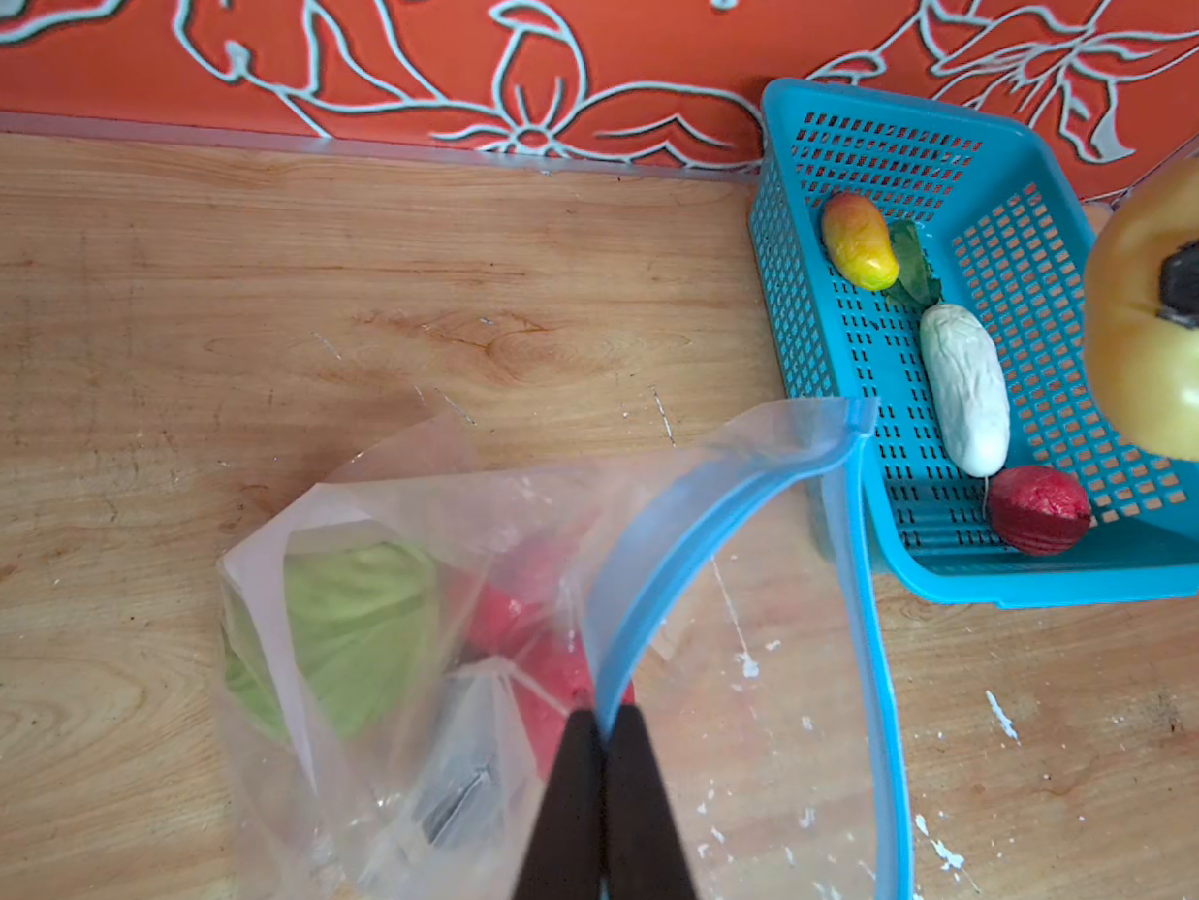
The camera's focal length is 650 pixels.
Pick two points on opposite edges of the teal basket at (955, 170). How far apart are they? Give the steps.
True size ≈ 35.5 cm
Opposite edges: (823, 85), (1090, 603)
Size in the image = √((1090 - 823)² + (603 - 85)²) = 583 px
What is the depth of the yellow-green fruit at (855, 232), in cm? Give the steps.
True size ≈ 7.9 cm
Opposite edges: (844, 193), (871, 290)
Size in the image = √((871 - 844)² + (290 - 193)²) = 101 px
Distance = focal length × true size / size in the image = 650 × 7.9 / 101 = 50.8 cm
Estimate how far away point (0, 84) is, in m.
0.435
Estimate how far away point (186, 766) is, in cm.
30.6
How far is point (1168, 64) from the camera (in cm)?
58.7
